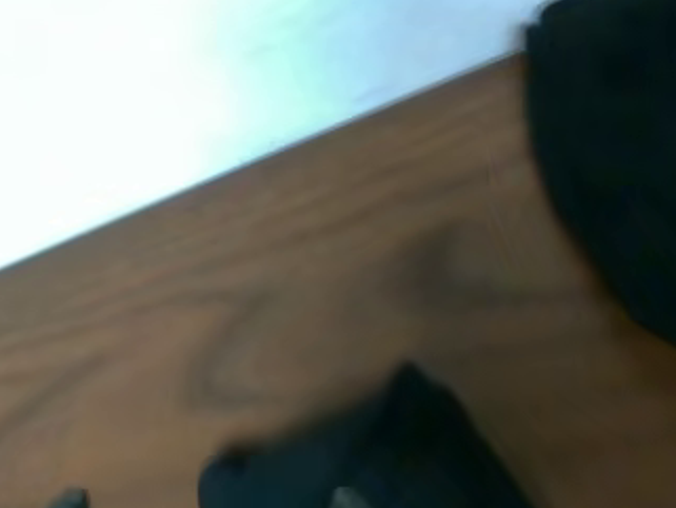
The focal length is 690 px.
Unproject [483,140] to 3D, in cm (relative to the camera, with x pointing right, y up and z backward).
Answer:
(5.4, 4.3, -28.2)

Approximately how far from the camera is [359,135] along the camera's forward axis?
296 millimetres

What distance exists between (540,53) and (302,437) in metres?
0.162

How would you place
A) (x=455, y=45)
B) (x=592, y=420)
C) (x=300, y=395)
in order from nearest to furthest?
(x=592, y=420) → (x=300, y=395) → (x=455, y=45)

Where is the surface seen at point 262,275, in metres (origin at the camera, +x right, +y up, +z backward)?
(-0.031, -0.009, -0.275)

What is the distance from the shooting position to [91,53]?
0.740ft

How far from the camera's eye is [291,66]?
25.9 cm

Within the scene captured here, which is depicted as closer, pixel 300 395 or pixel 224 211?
pixel 300 395

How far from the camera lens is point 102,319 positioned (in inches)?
11.14

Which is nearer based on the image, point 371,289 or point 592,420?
point 592,420

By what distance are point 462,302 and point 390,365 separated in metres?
0.034

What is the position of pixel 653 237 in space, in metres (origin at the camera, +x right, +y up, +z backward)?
(0.097, 0.005, -0.236)

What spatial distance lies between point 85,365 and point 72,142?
93mm

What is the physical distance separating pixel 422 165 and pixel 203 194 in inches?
3.70

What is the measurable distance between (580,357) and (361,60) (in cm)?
13.1

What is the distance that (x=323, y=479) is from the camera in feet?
0.764

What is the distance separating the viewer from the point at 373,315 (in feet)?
0.845

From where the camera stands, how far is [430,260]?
26.3 centimetres

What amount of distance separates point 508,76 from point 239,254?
12.8cm

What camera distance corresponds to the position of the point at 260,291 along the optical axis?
273 millimetres

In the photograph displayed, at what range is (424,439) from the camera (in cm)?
23.3

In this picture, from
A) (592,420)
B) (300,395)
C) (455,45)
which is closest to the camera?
(592,420)

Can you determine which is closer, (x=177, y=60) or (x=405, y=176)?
(x=177, y=60)
